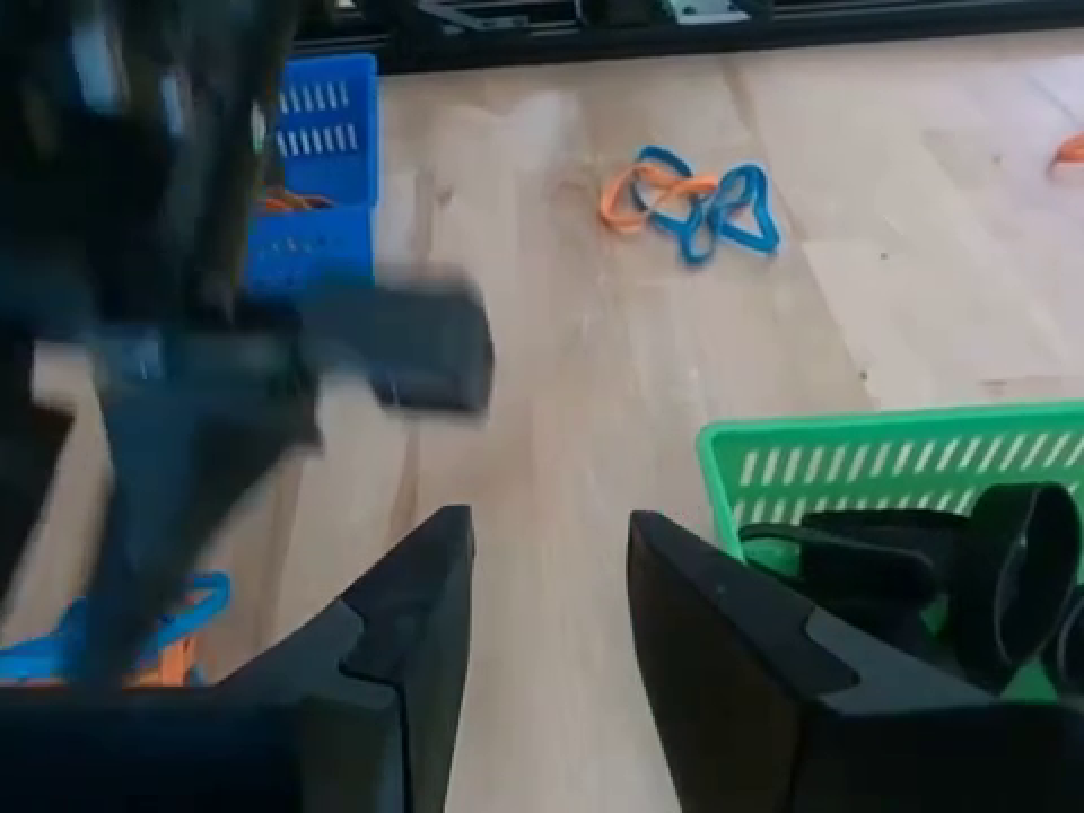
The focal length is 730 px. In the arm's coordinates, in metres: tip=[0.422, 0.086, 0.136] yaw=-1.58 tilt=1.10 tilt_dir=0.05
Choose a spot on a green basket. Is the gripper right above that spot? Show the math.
Green basket: at (936, 486)
Spot straight below the gripper: (584, 795)
Gap right in the picture ≈ 0.123 m
Gap up in the picture ≈ 0.084 m
Picture right, in the arm's axes = (cos(yaw), sin(yaw)) = (cos(-1.58), sin(-1.58)) = (-0.009, -1.000)
Picture up, in the arm's axes = (-sin(yaw), cos(yaw)) = (1.000, -0.009)
Move = gap right · picture right + gap up · picture up = 0.123 · (-0.009, -1.000) + 0.084 · (1.000, -0.009) = (0.083, -0.124) m
Goal = tip + move = (0.422, 0.086) + (0.083, -0.124) = (0.505, -0.038) m
Distance to move = √(0.083² + (-0.124)²) = 0.149 m
Lined up (within 0.02 m)? 0.149 ≥ 0.02, so no
